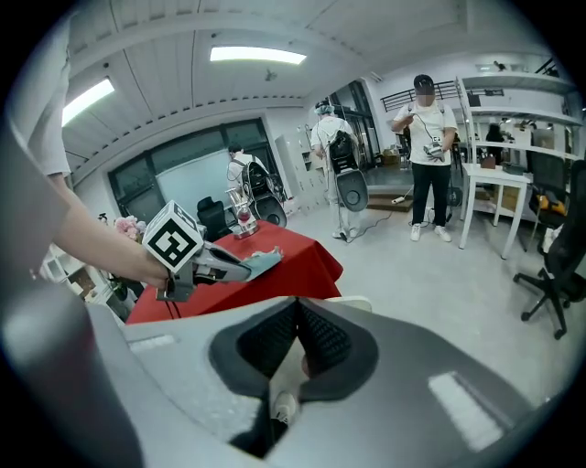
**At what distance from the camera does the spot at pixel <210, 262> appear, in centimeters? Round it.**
~21 cm

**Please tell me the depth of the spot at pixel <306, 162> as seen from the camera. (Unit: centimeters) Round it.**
~284 cm

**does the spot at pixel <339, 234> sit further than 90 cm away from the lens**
Yes

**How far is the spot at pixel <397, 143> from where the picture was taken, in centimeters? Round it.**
~501 cm

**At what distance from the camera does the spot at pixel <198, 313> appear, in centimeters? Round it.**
~28 cm

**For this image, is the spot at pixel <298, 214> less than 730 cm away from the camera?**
Yes

